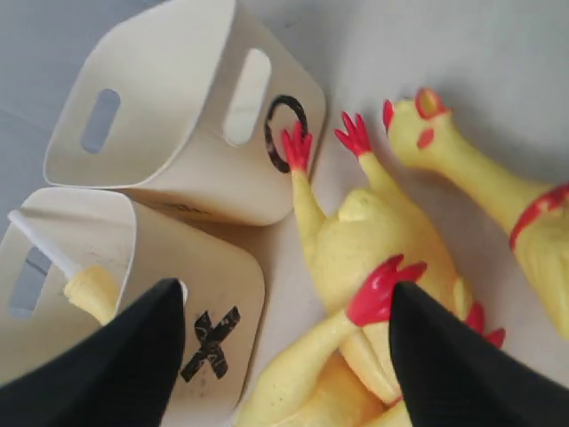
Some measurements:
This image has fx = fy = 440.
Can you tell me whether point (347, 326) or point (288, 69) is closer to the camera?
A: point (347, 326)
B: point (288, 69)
A
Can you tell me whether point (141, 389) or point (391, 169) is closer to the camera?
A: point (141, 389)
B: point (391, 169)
A
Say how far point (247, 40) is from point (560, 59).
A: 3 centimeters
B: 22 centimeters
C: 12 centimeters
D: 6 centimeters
B
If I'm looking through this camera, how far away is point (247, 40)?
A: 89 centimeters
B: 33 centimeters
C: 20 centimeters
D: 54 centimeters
B
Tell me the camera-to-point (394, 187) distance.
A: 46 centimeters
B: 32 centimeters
B
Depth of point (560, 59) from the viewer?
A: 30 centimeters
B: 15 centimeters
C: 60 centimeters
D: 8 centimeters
A
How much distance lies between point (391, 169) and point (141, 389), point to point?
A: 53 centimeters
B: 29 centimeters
B
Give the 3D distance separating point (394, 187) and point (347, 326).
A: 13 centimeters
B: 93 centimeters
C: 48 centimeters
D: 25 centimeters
A
